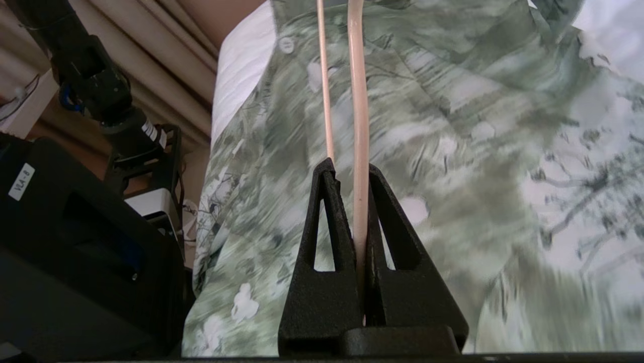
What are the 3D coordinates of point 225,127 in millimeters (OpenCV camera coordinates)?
(-178, -99, 588)

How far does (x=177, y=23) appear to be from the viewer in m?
1.346

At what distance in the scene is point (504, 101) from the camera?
300 millimetres

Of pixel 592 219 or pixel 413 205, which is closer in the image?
pixel 592 219

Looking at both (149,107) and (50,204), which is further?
(149,107)

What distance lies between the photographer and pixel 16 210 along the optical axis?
11.16 inches

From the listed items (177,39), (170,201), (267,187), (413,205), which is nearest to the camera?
(413,205)

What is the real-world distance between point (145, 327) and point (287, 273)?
0.211m

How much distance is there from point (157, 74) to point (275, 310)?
56.23 inches

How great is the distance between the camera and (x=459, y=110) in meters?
0.319

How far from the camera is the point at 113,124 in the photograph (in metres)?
0.614

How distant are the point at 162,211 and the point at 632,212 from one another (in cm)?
58.4

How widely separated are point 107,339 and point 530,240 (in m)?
0.453

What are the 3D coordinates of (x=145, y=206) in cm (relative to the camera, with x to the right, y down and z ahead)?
(-30.8, 4.4, 55.4)

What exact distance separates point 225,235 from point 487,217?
298 mm

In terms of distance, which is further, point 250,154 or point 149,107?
point 149,107

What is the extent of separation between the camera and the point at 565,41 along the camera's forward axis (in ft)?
0.914

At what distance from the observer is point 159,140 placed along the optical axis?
0.675 m

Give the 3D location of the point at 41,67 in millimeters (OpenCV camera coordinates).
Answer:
(-1176, -478, 1327)

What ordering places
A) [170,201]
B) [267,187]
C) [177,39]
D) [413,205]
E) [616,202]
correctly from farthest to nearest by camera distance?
[177,39]
[170,201]
[267,187]
[413,205]
[616,202]

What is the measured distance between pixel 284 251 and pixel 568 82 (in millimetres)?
303

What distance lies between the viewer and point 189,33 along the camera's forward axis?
139.8 centimetres

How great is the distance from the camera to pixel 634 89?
0.756ft
